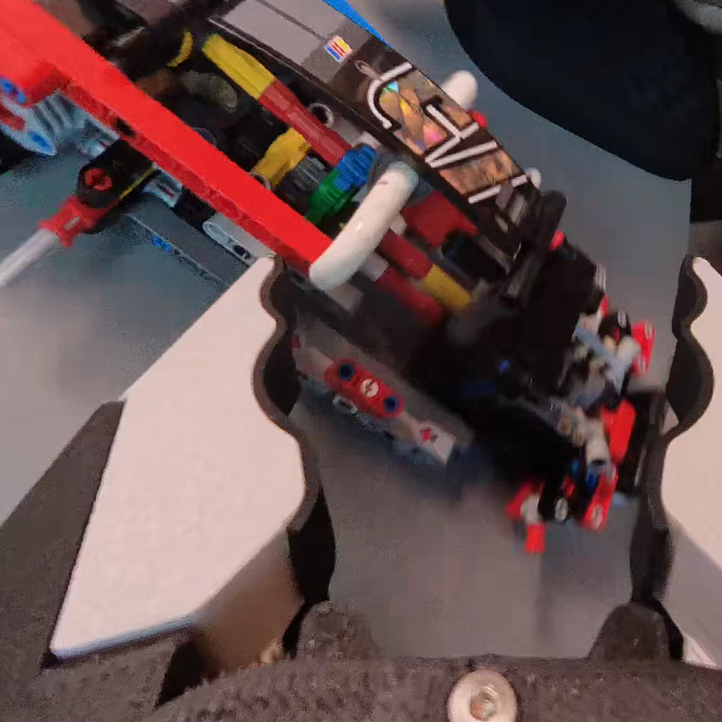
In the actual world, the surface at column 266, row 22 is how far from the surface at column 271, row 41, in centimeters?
0.6 centimeters.
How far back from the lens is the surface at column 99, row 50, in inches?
4.9 inches.
